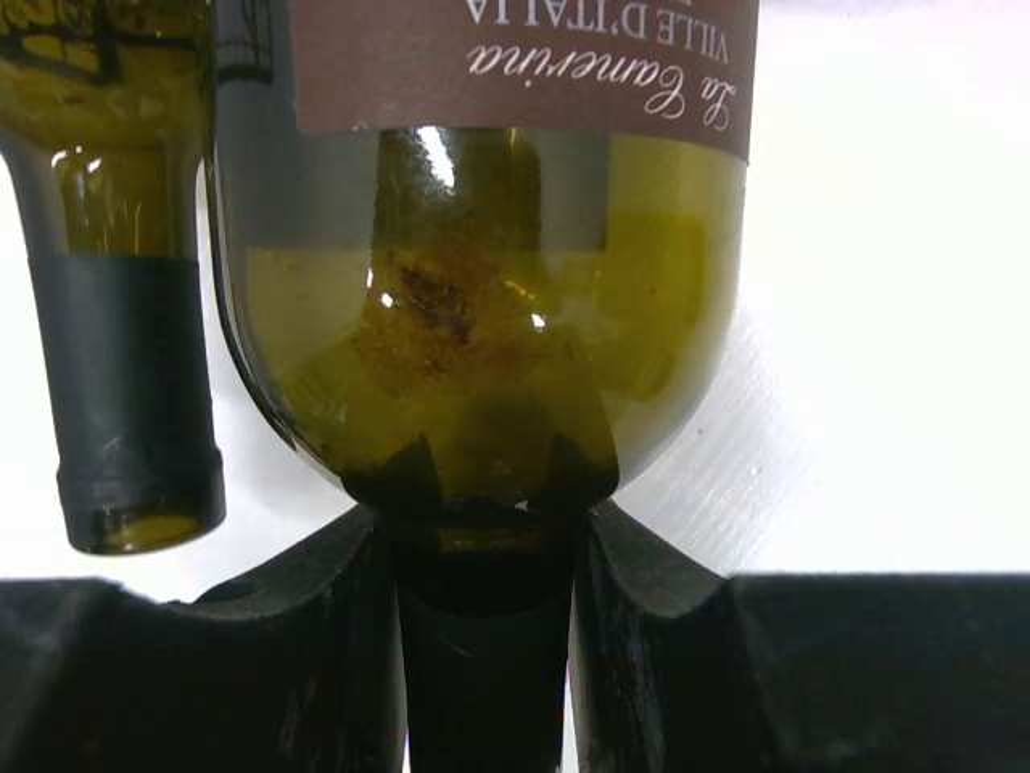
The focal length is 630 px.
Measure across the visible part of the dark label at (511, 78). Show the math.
Physical span ≈ 5.9 cm
Endpoints: (296, 78), (752, 78)
Apparent span = 752 − 296 = 456 px
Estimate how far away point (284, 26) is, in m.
0.071
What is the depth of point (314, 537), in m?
0.099
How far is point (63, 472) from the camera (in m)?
0.123
